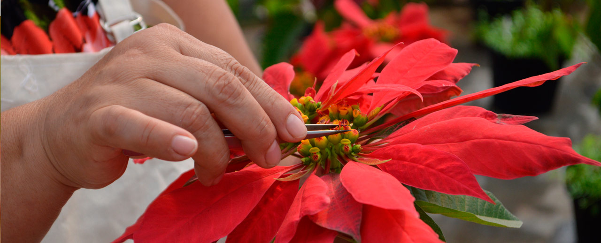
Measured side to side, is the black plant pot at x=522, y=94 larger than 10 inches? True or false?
false

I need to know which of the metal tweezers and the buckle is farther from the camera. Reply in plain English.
Between the metal tweezers and the buckle, the greater distance from the camera belongs to the buckle.

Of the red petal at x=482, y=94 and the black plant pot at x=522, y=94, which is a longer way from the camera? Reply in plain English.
Of the red petal at x=482, y=94 and the black plant pot at x=522, y=94, the one with the larger depth is the black plant pot.

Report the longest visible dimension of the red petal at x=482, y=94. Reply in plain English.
Measured end to end, the red petal at x=482, y=94 is approximately 4.7 inches.

